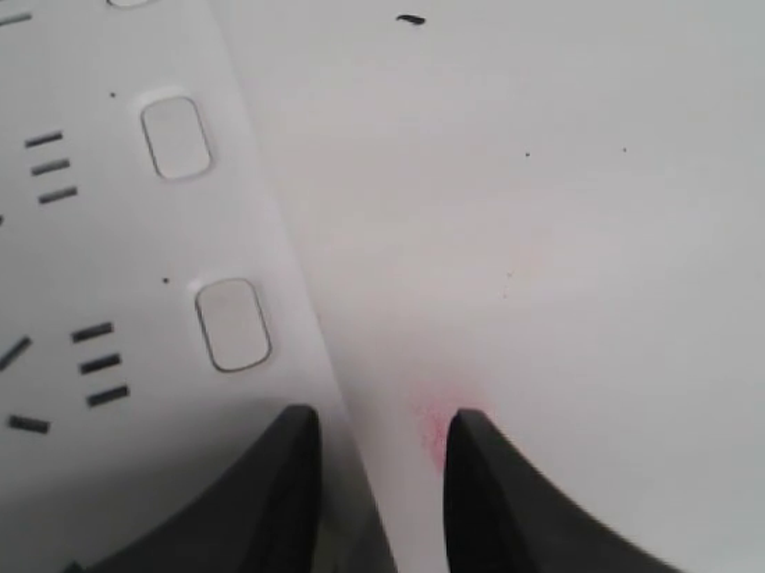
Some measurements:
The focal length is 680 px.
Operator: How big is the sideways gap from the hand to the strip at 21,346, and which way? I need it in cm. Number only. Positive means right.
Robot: -6
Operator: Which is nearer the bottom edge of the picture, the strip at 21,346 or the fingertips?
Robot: the fingertips
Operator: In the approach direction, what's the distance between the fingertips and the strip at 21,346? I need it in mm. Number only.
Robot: 9
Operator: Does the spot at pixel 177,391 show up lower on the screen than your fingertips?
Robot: no
